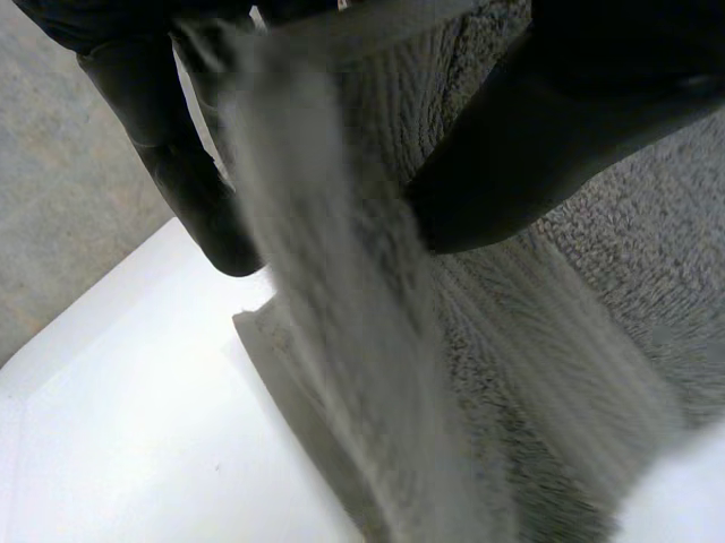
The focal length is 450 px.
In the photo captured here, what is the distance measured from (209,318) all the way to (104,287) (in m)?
0.256

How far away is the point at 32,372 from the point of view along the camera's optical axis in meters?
0.485

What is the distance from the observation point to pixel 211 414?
0.312 metres

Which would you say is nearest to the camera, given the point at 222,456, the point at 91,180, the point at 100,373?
the point at 222,456

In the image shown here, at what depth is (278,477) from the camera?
0.263 meters

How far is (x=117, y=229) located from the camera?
0.581 metres

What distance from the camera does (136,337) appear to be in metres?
0.417

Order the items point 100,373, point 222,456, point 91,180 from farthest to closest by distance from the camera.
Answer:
point 91,180
point 100,373
point 222,456

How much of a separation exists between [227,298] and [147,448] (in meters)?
0.134

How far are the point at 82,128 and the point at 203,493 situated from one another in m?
0.465

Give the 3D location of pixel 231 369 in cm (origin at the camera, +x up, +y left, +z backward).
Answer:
(-7.1, 9.9, -33.3)

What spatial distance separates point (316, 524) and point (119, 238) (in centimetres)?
49.3

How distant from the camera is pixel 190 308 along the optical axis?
40.7cm

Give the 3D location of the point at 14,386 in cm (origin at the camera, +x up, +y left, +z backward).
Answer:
(-12.3, 38.6, -48.7)

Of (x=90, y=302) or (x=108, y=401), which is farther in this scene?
(x=90, y=302)

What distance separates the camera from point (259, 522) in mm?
249

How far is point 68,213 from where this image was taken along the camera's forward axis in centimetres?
54.7

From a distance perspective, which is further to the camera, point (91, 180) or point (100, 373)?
point (91, 180)

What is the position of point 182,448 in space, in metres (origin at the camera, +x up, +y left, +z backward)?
(-0.119, 0.124, -0.303)

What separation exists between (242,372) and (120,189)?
0.377 m

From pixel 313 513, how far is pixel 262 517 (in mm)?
31

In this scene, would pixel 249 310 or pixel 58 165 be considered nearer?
pixel 249 310

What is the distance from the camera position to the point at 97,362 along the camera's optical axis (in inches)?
16.58
